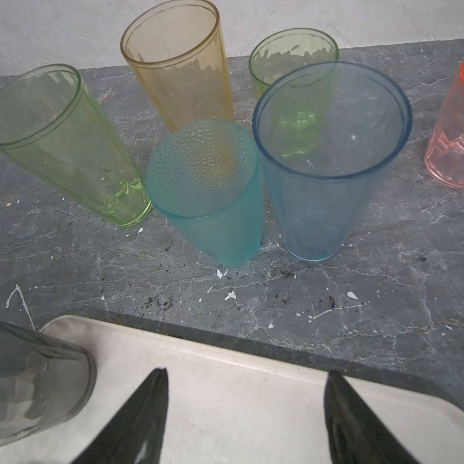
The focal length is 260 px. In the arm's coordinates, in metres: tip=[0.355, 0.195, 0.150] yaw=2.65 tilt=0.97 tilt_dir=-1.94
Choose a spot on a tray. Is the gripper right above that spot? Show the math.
Tray: at (244, 401)
Where the gripper would land: (270, 380)
Error right in the image ≈ -0.022 m
Error up in the image ≈ -0.014 m
Image right, in the arm's axes = (cos(yaw), sin(yaw)) = (cos(2.65), sin(2.65)) = (-0.882, 0.472)
Image up, in the arm's axes = (-sin(yaw), cos(yaw)) = (-0.472, -0.882)
Move = error right × image right + error up × image up = -0.022 × (-0.882, 0.472) + (-0.014) × (-0.472, -0.882) = (0.026, 0.002) m
Goal = tip + move = (0.355, 0.195) + (0.026, 0.002) = (0.381, 0.197) m
Length of the move = √(0.026² + 0.002²) = 0.026 m
Lined up (within 0.02 m)? 0.026 ≥ 0.02, so no
